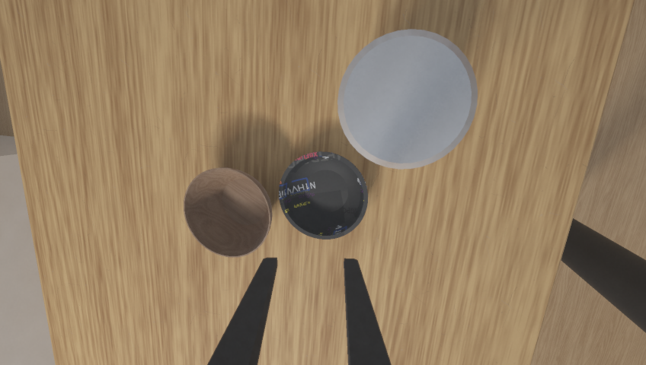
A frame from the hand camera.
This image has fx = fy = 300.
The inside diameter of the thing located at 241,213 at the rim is 84 mm.
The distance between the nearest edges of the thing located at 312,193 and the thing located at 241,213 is 8 mm.
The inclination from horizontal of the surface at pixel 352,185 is 33 deg.
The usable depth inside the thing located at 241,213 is 39 mm.
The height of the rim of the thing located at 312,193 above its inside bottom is 21 mm.
